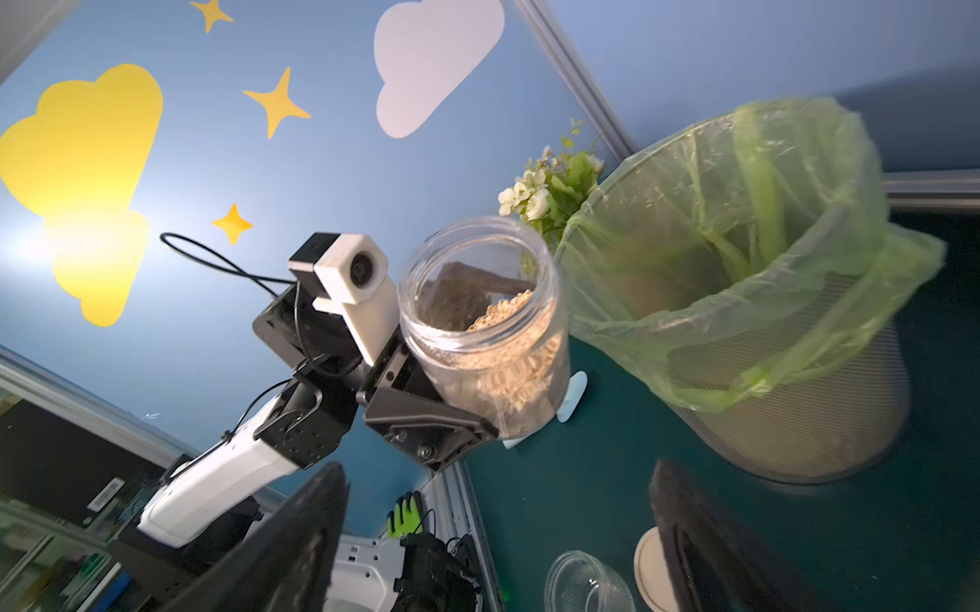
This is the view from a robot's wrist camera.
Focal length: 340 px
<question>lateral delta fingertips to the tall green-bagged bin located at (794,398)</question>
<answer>Just about 24.3 cm right.</answer>
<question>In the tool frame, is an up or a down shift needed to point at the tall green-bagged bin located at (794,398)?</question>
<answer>It's down in the gripper's frame.</answer>
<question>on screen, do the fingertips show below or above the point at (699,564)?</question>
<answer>In the picture, the fingertips are above the point at (699,564).</answer>
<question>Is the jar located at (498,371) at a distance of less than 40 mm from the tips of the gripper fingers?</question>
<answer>no</answer>
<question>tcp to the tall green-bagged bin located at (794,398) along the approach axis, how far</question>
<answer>I'd say 15.0 cm.</answer>
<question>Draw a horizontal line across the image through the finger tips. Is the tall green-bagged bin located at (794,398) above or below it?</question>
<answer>The tall green-bagged bin located at (794,398) appears above the finger tips in the image.</answer>
